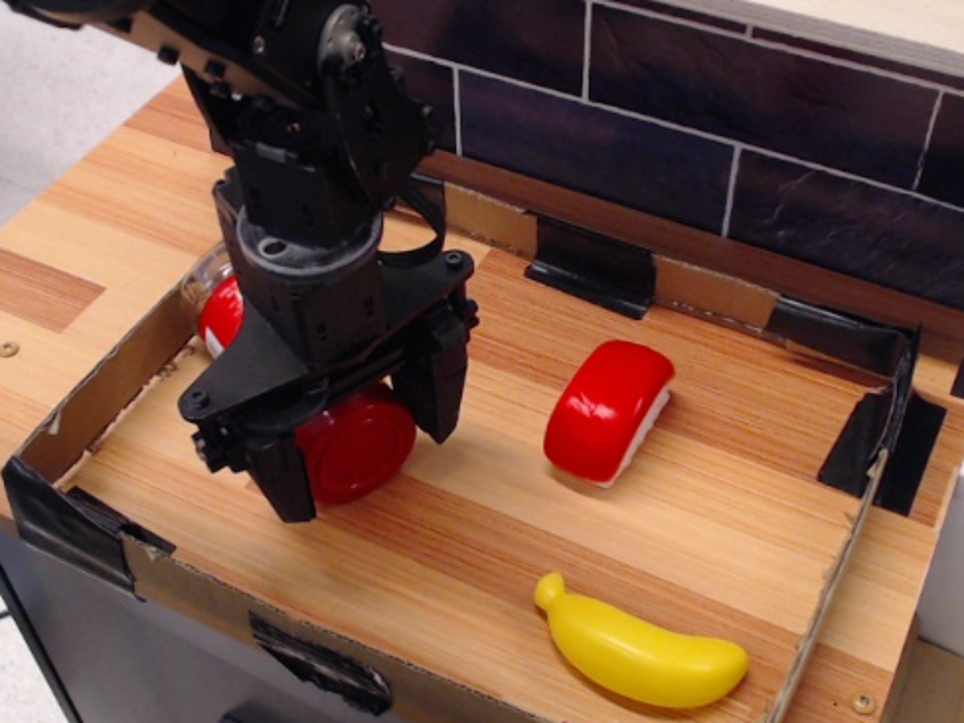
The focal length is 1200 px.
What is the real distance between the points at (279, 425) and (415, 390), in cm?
6.1
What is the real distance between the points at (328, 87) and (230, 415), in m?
0.121
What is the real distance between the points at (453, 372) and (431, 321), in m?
0.020
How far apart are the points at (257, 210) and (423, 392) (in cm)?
10.6
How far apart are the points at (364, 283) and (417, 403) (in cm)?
8.1
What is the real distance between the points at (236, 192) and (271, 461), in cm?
8.1
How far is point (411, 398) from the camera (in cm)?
41.9
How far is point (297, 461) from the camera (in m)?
0.370
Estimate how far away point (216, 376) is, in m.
0.355
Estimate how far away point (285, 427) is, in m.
0.364
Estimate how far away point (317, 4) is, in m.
0.270
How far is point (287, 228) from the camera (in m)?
0.323
